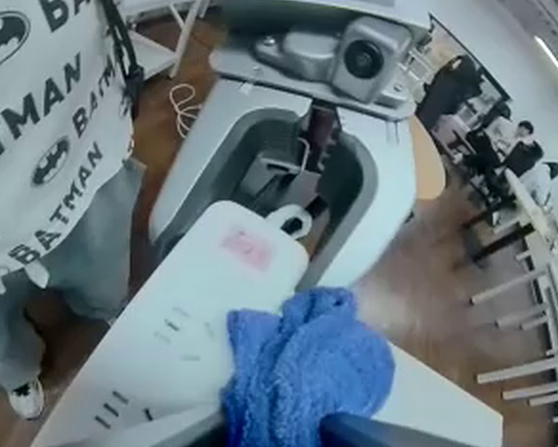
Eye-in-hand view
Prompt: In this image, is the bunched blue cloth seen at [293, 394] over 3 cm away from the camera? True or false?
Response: True.

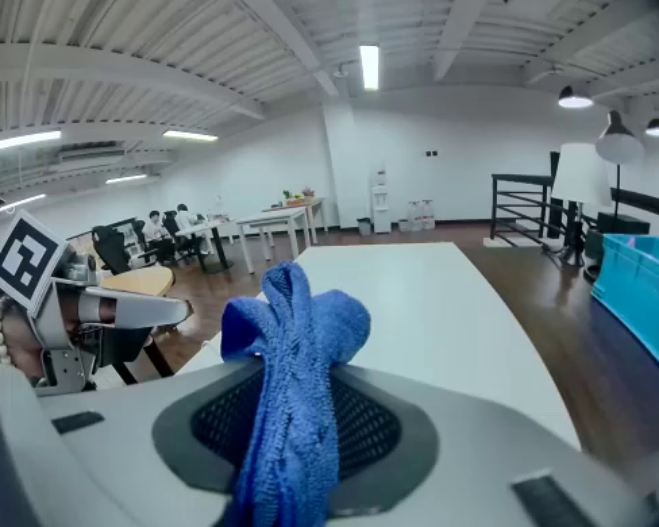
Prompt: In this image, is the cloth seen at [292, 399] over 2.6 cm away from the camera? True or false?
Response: True.

